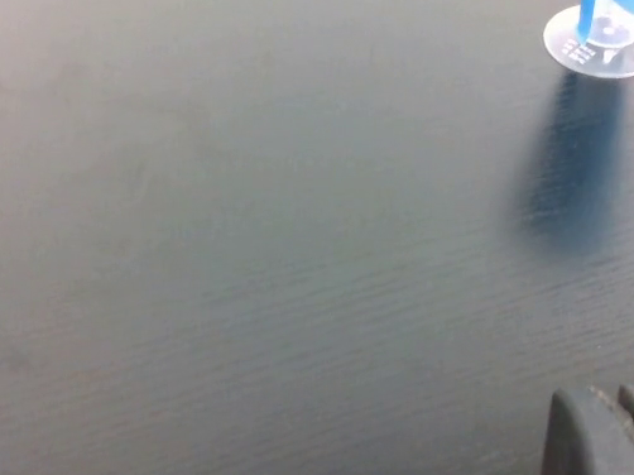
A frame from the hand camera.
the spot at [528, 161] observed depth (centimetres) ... 30.5
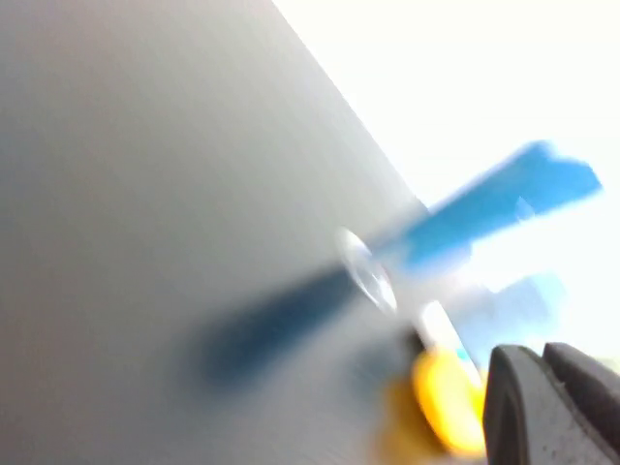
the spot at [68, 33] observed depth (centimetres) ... 21.9
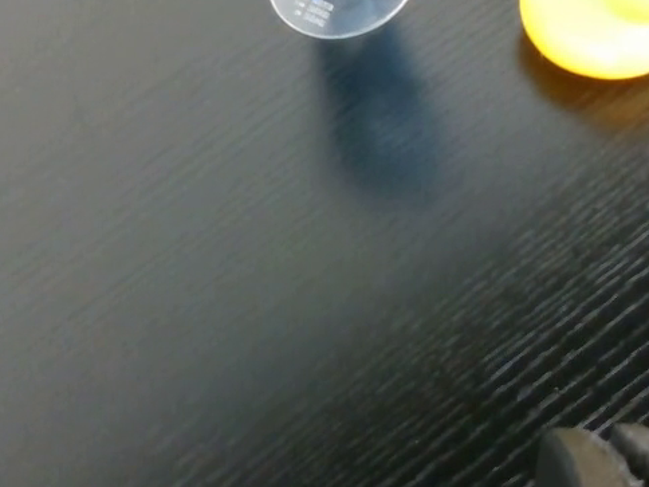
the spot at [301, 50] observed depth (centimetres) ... 29.1
